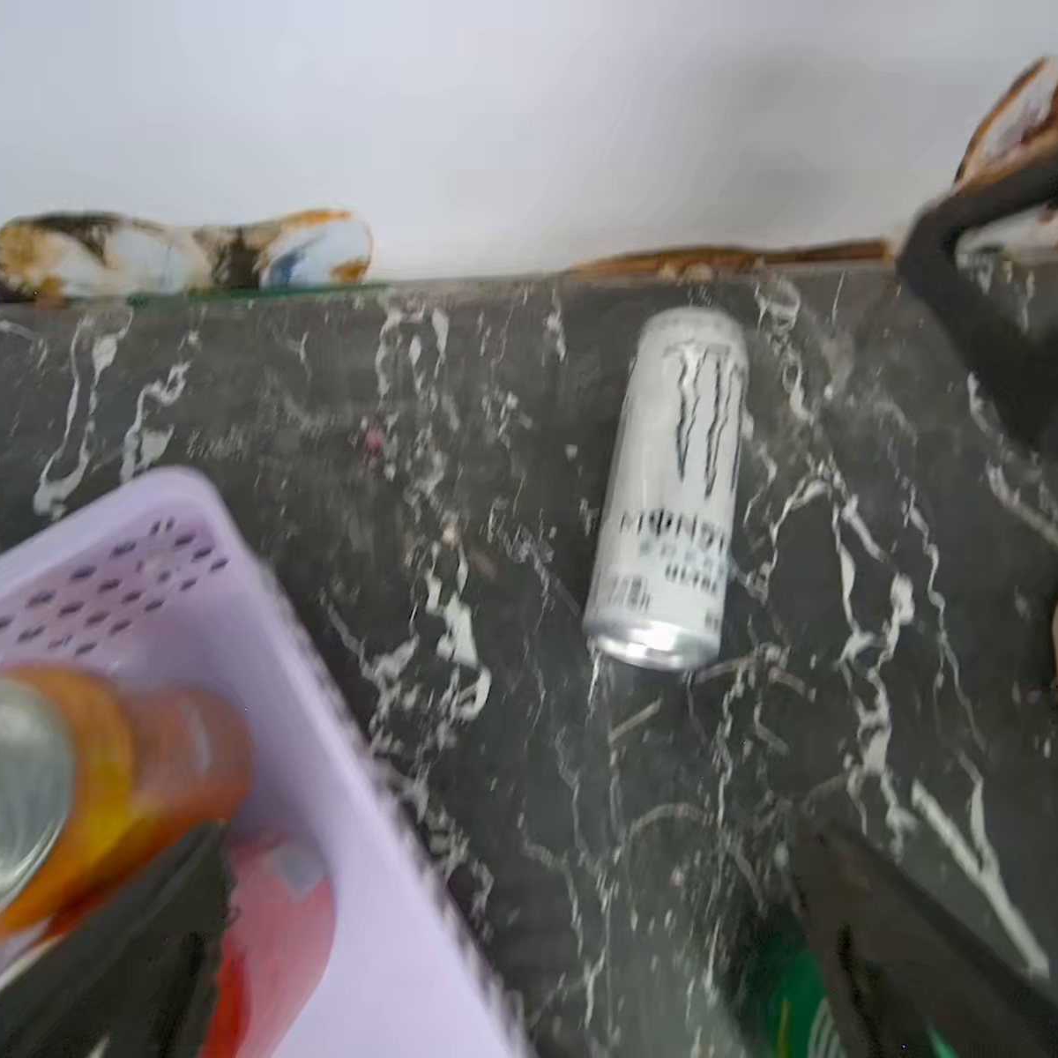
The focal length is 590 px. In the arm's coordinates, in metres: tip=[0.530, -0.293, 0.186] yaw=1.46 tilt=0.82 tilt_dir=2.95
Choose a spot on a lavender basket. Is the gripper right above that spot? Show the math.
Lavender basket: at (138, 592)
Spot straight below the gripper: (492, 787)
Gap right in the image ~ -0.143 m
Gap up in the image ~ 0.071 m
Image right, in the arm's axes = (cos(yaw), sin(yaw)) = (cos(1.46), sin(1.46)) = (0.111, 0.994)
Image up, in the arm's axes = (-sin(yaw), cos(yaw)) = (-0.994, 0.111)
Move = gap right * image right + gap up * image up = -0.143 * (0.111, 0.994) + 0.071 * (-0.994, 0.111) = (-0.086, -0.134) m
Goal = tip + move = (0.530, -0.293) + (-0.086, -0.134) = (0.444, -0.427) m
Distance to move = sqrt((-0.086)**2 + (-0.134)**2) = 0.159 m
Lined up (within 0.02 m)? 0.159 >= 0.02, so no
